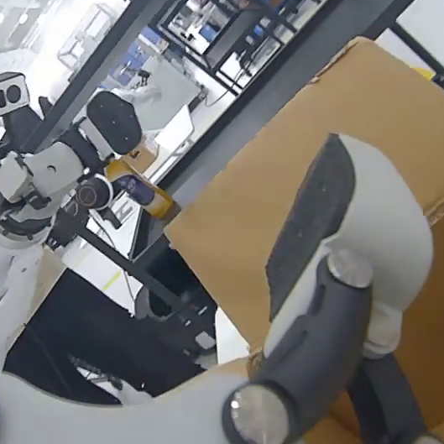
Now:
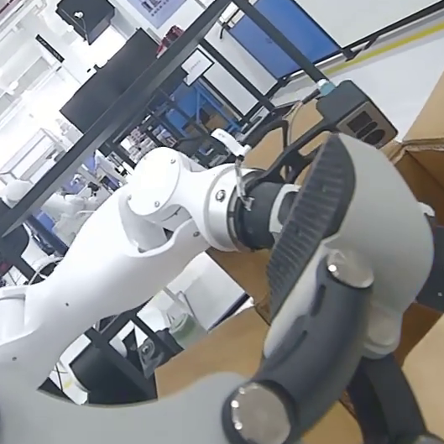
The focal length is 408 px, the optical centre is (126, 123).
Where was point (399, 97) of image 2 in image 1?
out of view
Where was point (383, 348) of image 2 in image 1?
on the gripper
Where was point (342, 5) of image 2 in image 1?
out of view
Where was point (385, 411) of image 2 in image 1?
on the gripper
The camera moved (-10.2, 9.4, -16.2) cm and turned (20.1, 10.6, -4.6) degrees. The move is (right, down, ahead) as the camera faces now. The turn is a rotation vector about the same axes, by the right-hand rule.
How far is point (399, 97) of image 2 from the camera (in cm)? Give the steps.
Same point in image 1: out of view, so can't triangulate
Depth ≈ 228.5 cm
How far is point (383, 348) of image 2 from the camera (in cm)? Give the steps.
Same point in image 1: it moves with the camera, so can't triangulate
Depth ≈ 7.6 cm
